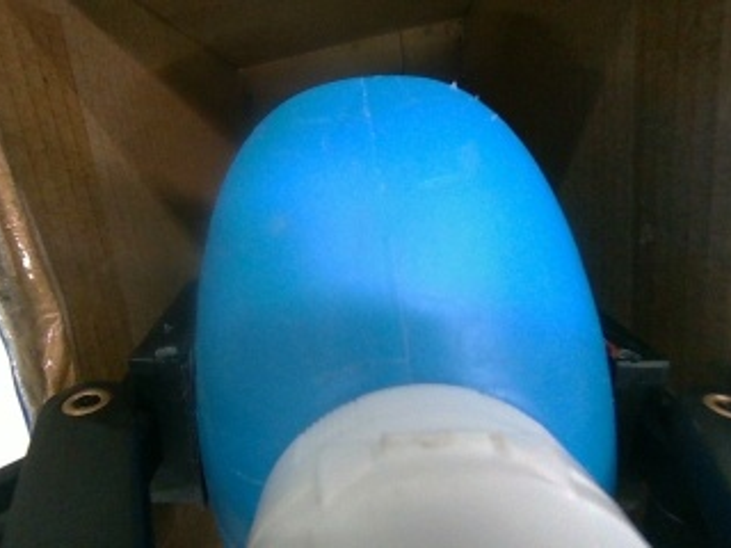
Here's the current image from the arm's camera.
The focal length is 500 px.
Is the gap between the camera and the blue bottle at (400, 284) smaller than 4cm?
No.
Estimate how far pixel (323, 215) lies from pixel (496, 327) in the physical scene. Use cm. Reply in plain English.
It comes to 2.8cm.
